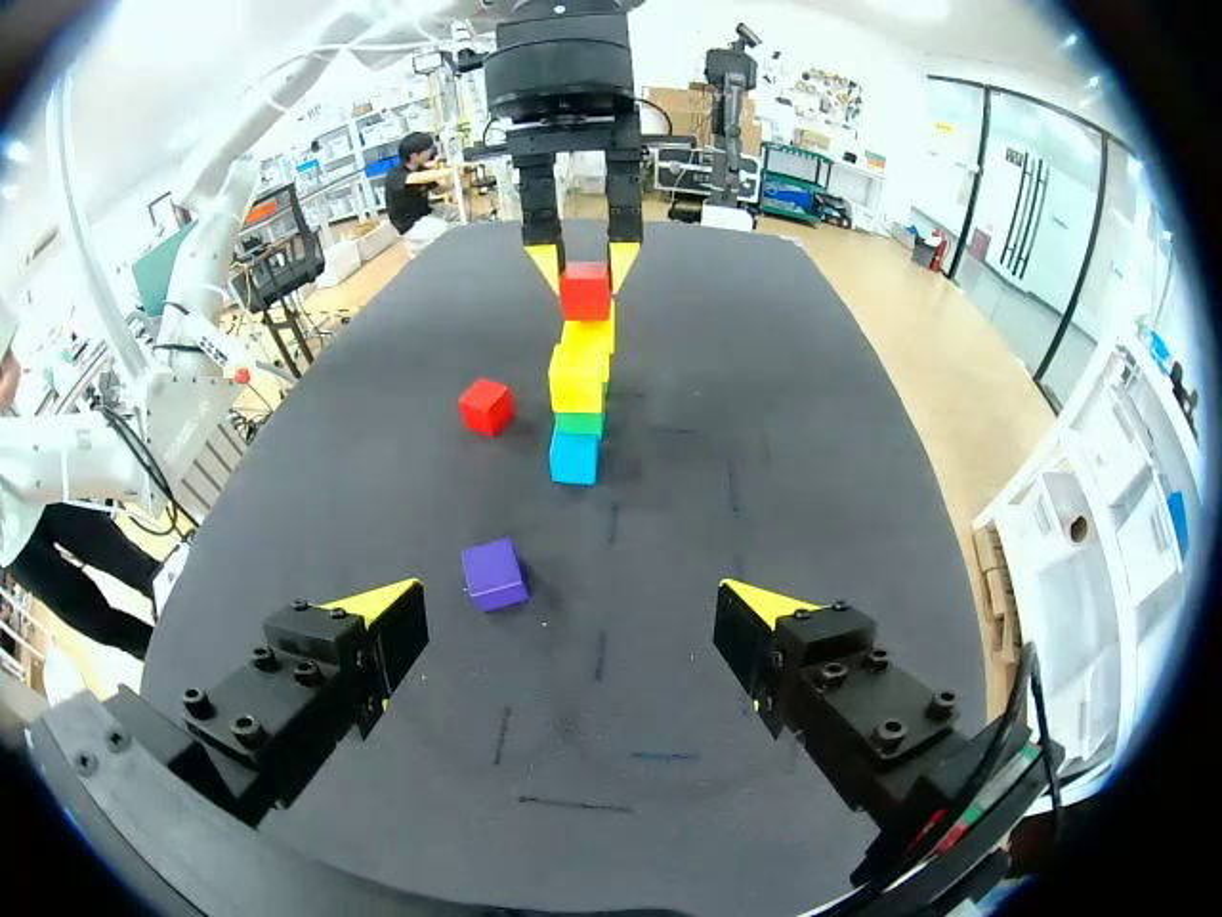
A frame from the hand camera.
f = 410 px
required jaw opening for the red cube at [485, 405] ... 41 millimetres.
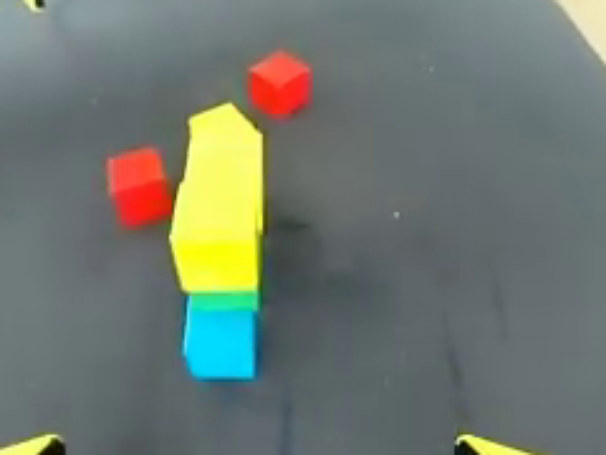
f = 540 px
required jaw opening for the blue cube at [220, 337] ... 31 millimetres.
